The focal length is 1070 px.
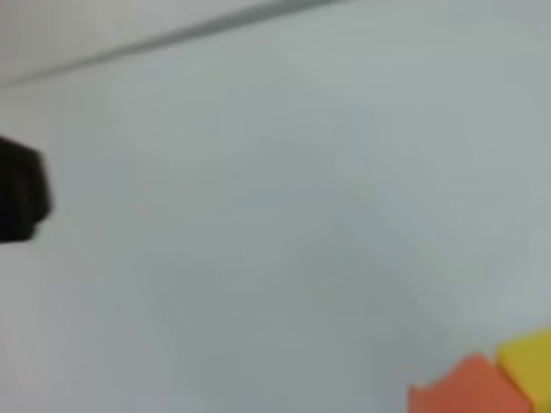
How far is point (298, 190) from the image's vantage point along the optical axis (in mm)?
569

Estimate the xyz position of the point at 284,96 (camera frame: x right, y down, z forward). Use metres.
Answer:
(0.005, -0.064, 0.635)

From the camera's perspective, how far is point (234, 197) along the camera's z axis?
1.866 feet

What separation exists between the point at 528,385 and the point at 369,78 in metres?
0.27

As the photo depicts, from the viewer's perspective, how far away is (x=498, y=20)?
2.232 feet

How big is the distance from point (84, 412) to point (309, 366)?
0.10m

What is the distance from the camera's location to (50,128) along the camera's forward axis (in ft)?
2.06

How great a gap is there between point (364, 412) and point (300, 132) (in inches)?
7.98

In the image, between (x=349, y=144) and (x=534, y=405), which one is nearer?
(x=534, y=405)

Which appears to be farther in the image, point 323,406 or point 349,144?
point 349,144

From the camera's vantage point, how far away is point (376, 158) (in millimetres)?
585

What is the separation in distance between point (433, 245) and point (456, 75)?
0.15 metres

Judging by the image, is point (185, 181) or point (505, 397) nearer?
point (505, 397)

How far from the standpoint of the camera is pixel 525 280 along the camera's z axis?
507 millimetres

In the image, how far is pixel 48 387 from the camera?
47.7cm

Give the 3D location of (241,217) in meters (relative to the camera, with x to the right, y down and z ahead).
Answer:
(-0.017, 0.005, 0.556)

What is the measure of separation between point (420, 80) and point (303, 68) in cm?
7.1

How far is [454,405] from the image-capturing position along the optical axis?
420 mm

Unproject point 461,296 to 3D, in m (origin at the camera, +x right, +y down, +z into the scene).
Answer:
(0.087, 0.042, 0.501)

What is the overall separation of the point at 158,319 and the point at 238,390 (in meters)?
0.06

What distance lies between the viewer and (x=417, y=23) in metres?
0.68
